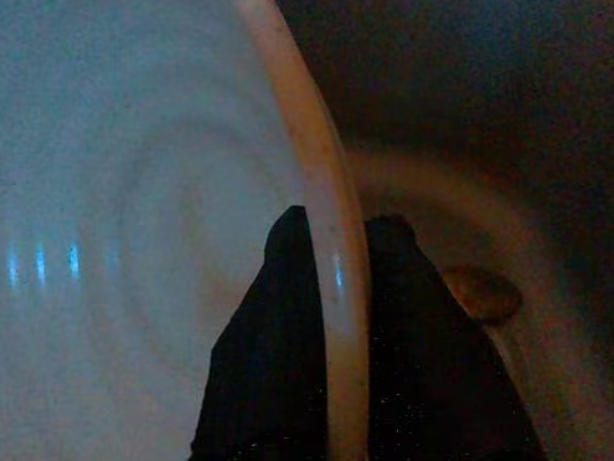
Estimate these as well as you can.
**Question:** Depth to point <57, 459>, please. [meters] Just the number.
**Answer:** 0.144

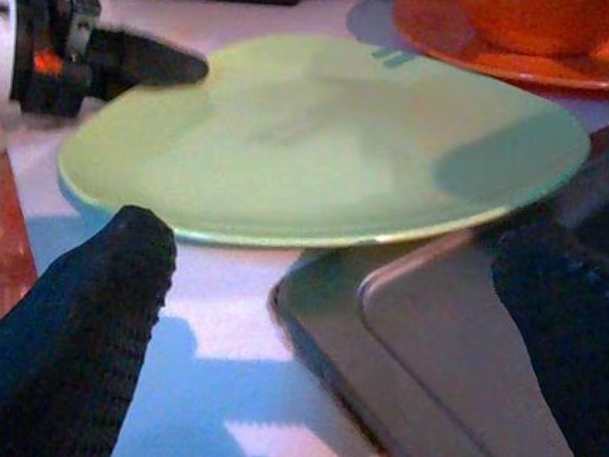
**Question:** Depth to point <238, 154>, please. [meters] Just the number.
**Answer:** 0.246

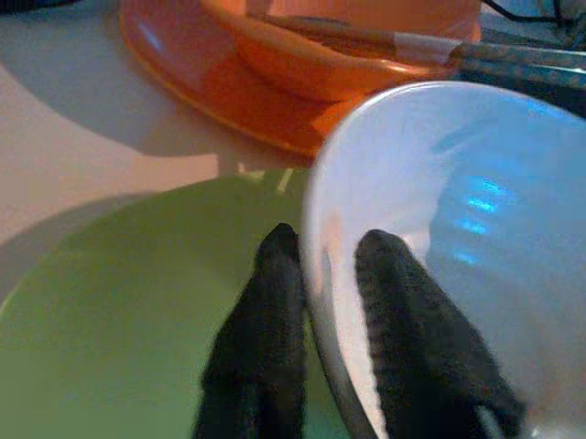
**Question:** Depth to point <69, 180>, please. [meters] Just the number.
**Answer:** 0.166

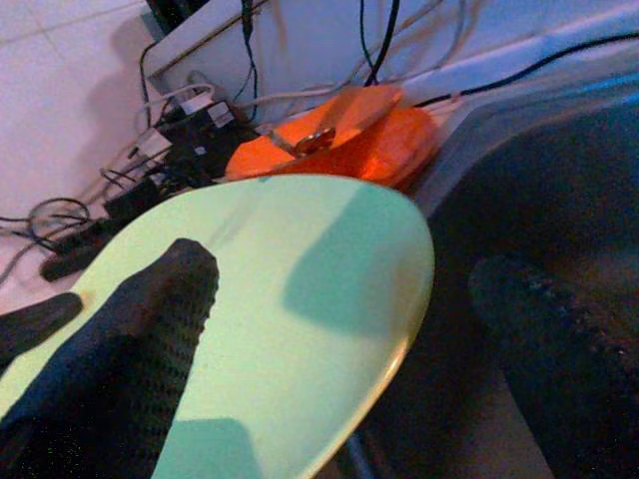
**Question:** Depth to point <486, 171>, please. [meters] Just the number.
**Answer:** 0.319

